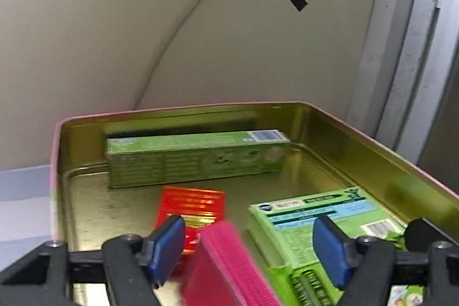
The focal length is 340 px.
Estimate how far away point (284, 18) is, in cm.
42.0
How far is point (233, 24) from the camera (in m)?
0.387
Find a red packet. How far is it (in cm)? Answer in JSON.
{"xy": [192, 208], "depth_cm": 27.1}
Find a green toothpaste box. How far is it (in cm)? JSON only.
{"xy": [194, 160], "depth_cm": 33.7}
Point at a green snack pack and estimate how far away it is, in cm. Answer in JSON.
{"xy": [302, 288], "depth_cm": 20.5}
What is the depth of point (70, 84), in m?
0.317
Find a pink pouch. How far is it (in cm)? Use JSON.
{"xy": [224, 274], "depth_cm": 16.1}
